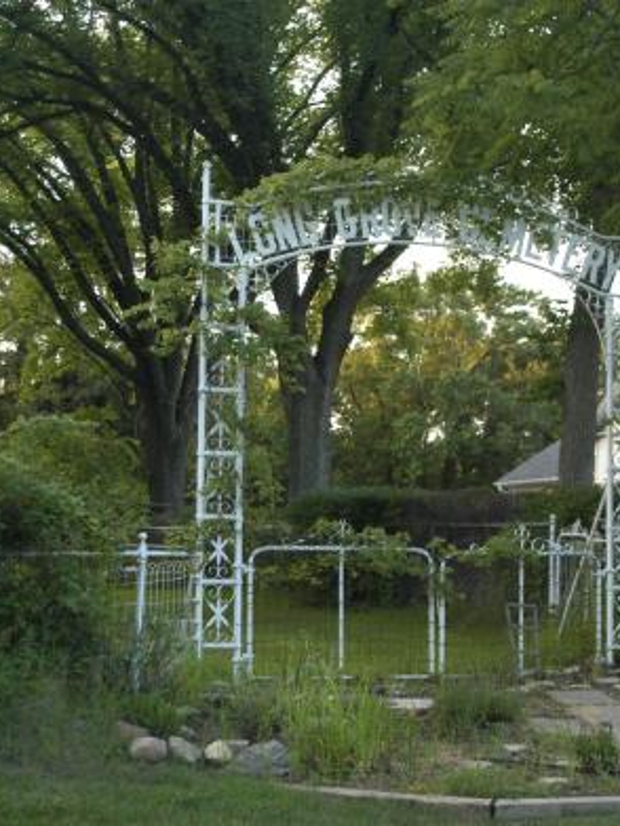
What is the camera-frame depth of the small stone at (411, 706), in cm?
1018.0
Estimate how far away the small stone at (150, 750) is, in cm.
851.6
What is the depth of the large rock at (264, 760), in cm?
861.7
